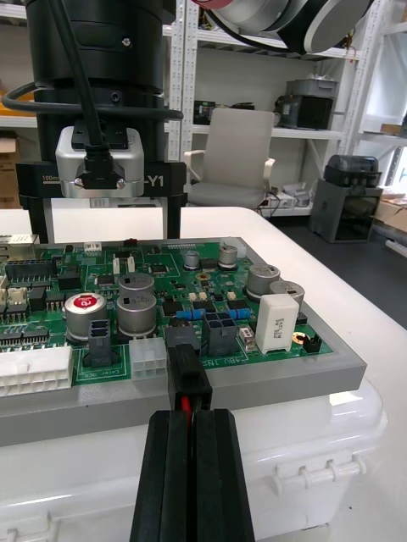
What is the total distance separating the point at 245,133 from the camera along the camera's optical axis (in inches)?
82.97

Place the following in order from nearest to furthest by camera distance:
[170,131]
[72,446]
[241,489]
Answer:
1. [241,489]
2. [72,446]
3. [170,131]

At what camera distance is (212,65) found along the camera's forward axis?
8.660 feet

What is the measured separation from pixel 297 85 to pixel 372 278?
1587 millimetres

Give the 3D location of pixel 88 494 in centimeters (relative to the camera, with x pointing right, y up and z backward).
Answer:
(-4.5, -9.1, -13.3)

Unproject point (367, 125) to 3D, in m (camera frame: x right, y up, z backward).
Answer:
(1.359, 1.175, -2.683)

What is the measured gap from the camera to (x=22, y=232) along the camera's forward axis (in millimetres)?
644

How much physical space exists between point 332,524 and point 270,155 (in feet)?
10.29

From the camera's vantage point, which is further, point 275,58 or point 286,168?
point 286,168

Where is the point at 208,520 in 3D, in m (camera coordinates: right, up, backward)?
(0.002, -0.054, -0.070)

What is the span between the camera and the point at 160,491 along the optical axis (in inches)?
3.10

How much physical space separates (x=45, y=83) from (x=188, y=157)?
2171mm

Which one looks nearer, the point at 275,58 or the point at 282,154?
the point at 275,58

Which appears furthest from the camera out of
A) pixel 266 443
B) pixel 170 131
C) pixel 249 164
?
pixel 170 131

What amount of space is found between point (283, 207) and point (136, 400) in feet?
9.52

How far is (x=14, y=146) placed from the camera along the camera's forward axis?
218.5 centimetres

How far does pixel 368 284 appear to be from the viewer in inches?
79.70

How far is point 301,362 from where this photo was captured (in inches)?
5.57

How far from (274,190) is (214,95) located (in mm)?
939

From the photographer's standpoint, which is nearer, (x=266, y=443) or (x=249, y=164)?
(x=266, y=443)

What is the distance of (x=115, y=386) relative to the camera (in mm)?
124

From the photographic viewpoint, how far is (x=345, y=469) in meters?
0.16

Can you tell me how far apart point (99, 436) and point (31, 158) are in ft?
8.98
